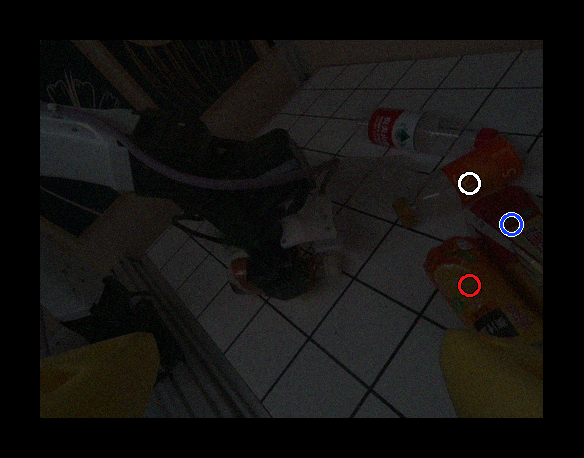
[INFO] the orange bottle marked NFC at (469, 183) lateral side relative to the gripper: Right.
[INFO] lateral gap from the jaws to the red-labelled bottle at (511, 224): Right: 211 millimeters.
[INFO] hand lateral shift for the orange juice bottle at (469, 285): Right: 165 millimeters.
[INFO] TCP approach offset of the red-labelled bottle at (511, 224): 204 millimeters.
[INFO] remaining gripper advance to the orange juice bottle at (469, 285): 172 millimeters.
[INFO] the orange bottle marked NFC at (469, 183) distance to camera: 369 millimeters.
